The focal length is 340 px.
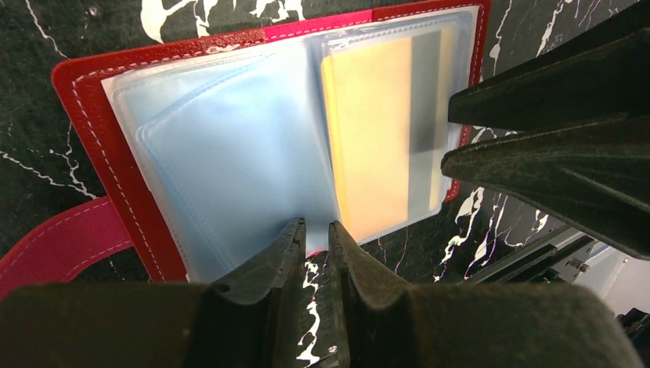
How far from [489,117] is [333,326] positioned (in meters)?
0.147

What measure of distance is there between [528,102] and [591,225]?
5.2 centimetres

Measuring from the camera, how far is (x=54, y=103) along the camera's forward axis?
0.296 ft

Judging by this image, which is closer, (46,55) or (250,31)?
(46,55)

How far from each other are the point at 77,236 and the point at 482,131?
0.635ft

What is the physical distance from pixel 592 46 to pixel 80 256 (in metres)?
0.174

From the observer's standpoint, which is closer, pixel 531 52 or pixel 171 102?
pixel 171 102

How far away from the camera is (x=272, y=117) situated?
0.115 meters

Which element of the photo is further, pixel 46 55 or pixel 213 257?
pixel 213 257

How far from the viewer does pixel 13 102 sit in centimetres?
8.6

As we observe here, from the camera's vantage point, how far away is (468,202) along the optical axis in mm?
221

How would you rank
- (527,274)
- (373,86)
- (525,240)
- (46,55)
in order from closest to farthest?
(46,55)
(373,86)
(525,240)
(527,274)

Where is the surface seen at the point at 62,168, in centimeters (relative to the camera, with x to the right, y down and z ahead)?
(-7.8, -0.5, 9.8)

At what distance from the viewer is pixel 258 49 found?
107mm

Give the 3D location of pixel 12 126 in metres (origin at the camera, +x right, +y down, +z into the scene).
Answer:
(-0.083, -0.015, 0.088)

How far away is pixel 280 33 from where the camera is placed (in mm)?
110

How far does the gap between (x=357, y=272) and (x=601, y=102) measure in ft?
0.366

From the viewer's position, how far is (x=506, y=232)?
0.271m

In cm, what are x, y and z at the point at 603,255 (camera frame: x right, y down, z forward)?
(36.9, 9.5, 44.8)

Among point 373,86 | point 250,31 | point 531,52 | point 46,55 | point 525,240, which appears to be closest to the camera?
point 46,55

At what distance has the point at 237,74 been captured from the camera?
10.5cm

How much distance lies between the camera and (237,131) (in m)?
0.111

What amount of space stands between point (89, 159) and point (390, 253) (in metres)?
0.158
